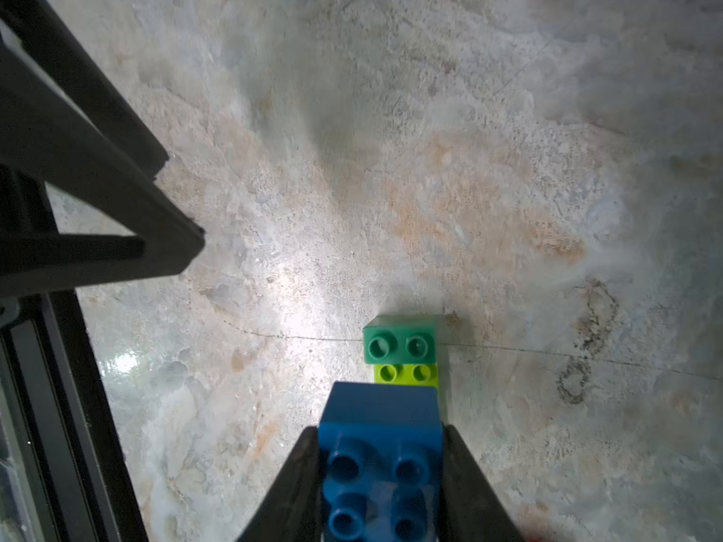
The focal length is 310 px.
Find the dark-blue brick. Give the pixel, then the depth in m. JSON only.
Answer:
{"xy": [378, 452], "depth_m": 0.085}

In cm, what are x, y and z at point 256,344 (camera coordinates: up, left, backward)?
(-3.8, 5.8, -17.9)

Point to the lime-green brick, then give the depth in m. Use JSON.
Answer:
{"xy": [407, 374], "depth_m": 0.148}

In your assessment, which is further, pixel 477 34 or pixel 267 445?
pixel 267 445

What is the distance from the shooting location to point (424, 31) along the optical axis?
0.15m

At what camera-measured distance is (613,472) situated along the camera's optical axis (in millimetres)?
143

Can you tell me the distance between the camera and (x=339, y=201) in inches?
6.52

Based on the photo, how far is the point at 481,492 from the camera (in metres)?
0.07

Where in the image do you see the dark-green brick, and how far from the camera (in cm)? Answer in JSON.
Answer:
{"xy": [399, 343], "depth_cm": 14.4}

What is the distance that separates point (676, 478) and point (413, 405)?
0.469ft

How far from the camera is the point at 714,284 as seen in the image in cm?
13.2

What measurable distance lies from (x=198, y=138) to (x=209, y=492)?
0.19m

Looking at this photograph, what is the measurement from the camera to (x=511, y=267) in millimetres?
149

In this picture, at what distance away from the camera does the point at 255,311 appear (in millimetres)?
179

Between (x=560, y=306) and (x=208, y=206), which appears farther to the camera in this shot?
(x=208, y=206)

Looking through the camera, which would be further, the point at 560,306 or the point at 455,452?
the point at 560,306

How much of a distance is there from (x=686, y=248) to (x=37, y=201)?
380mm

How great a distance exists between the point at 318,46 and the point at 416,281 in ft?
0.41

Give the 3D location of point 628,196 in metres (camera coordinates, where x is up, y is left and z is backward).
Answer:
(0.032, -0.122, -0.138)

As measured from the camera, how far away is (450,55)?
0.15 m
